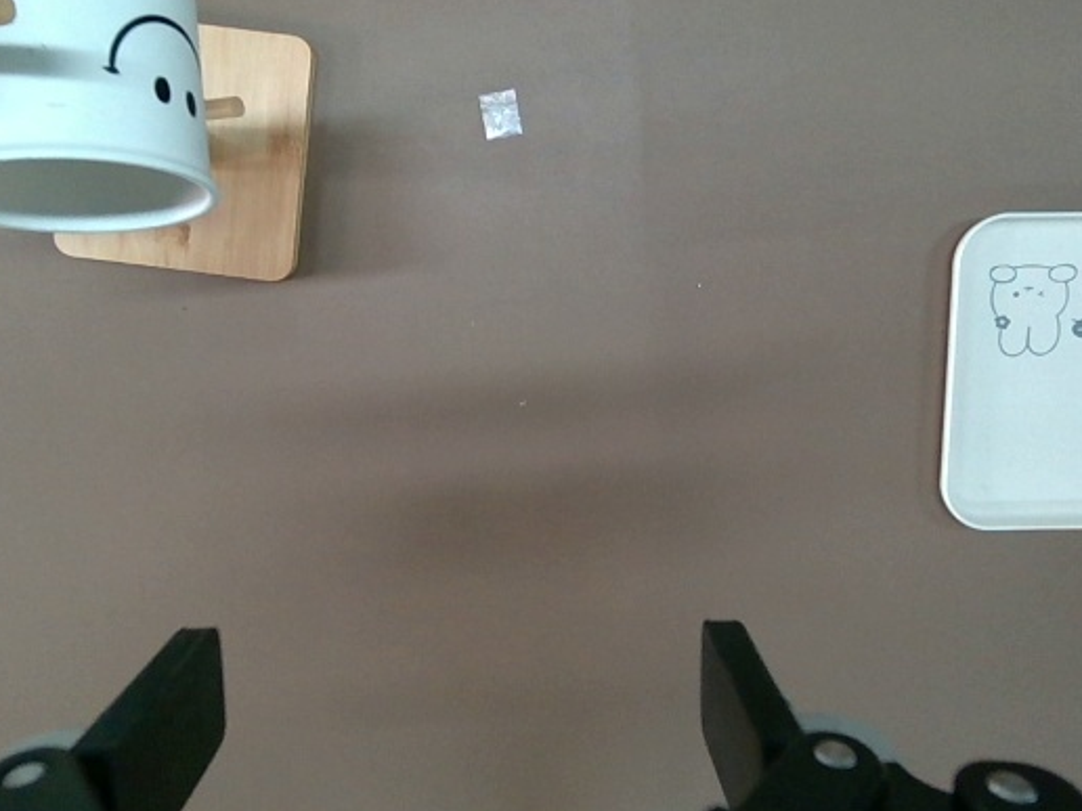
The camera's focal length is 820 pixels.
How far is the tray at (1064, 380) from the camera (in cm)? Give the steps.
Real size ≈ 21.7 cm
Edges: (1062, 214), (1062, 527)
Apparent size = 527 - 214 = 313 px
Depth = focal length · real size / apparent size = 820 · 21.7 / 313 = 56.8 cm
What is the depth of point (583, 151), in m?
0.54
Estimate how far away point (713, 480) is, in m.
0.57
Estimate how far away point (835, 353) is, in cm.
55.5
